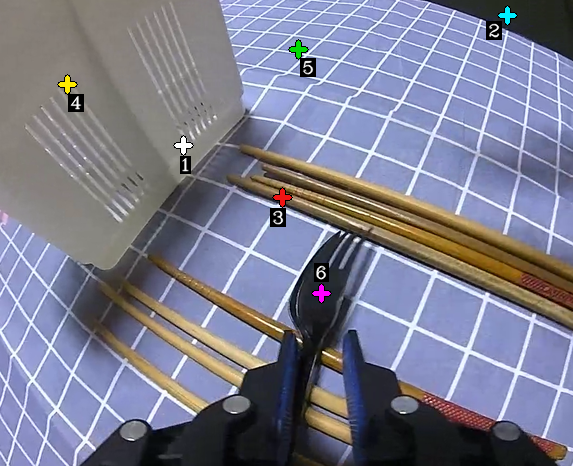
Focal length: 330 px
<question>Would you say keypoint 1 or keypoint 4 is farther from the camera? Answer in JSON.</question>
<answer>{"answer": "keypoint 1"}</answer>
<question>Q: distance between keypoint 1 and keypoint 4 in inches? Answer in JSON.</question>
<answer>{"answer_in": 3.1}</answer>
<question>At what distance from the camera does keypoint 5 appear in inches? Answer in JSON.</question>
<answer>{"answer_in": 9.3}</answer>
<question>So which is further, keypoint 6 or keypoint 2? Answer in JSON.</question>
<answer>{"answer": "keypoint 2"}</answer>
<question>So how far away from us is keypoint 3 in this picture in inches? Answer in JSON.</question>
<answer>{"answer_in": 6.7}</answer>
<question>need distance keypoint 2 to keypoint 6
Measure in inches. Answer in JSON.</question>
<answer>{"answer_in": 13.0}</answer>
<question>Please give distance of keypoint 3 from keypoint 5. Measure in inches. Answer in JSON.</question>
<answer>{"answer_in": 5.6}</answer>
